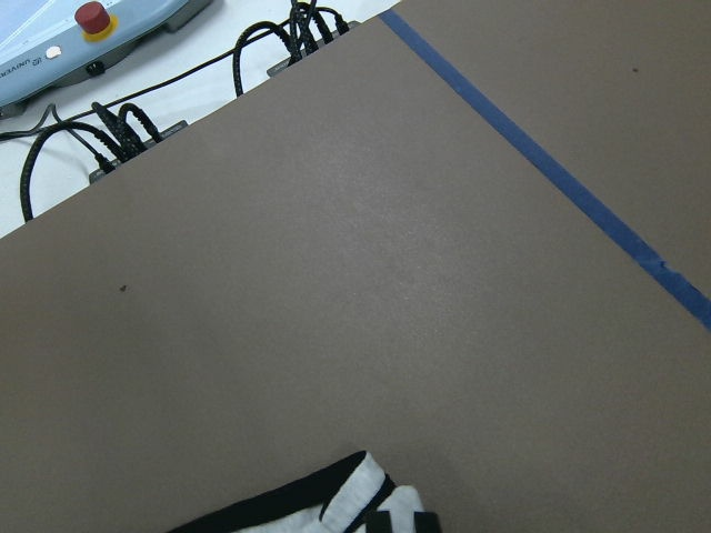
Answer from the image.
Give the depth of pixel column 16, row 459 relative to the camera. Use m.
About 0.237m.
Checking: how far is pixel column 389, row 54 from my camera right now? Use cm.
I'd say 31.6cm.
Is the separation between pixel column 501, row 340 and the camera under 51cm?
Yes.
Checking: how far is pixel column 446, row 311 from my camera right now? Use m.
Close to 0.236m.
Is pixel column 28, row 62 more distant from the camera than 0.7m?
No.
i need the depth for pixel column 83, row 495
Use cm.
I'd estimate 22.4cm.
